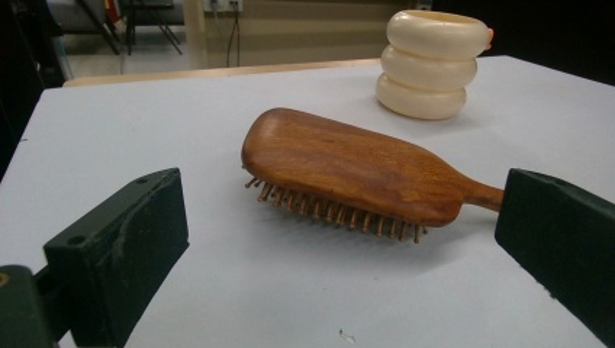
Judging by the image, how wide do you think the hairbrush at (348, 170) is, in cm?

5.9 cm

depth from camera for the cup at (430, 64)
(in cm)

31.6 cm

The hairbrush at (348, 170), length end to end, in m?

0.127 m

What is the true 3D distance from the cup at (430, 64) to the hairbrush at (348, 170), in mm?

206 mm

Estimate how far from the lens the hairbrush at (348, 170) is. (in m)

0.173 m

